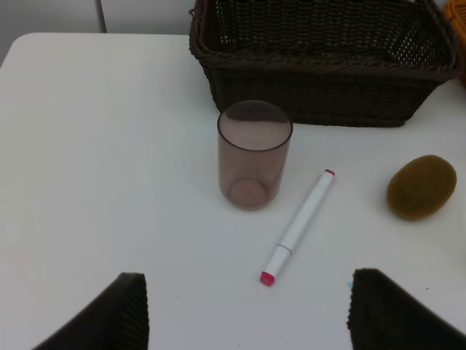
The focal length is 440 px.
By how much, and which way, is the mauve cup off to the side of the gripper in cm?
Right by 1.4 centimetres
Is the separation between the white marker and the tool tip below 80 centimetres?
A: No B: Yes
B
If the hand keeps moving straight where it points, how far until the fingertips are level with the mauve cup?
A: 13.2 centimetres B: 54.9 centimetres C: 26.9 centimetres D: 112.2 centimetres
C
